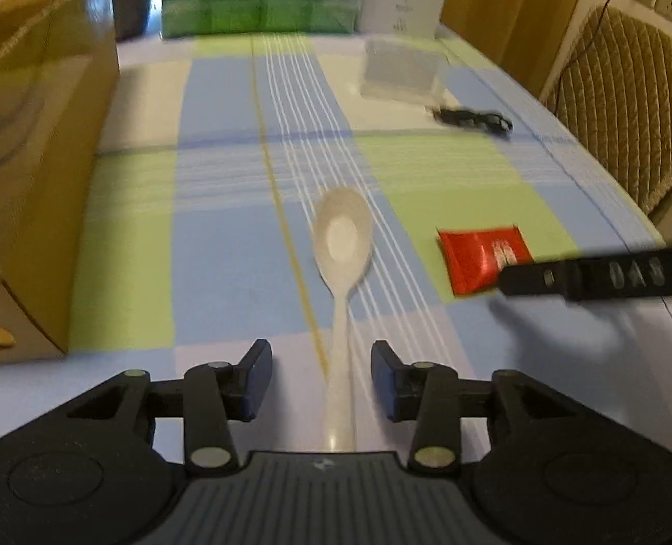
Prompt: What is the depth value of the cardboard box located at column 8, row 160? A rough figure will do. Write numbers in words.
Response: Eleven centimetres.

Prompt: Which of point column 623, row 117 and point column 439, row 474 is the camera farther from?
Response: Point column 623, row 117.

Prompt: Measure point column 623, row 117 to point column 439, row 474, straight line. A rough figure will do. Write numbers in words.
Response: Ninety-one centimetres.

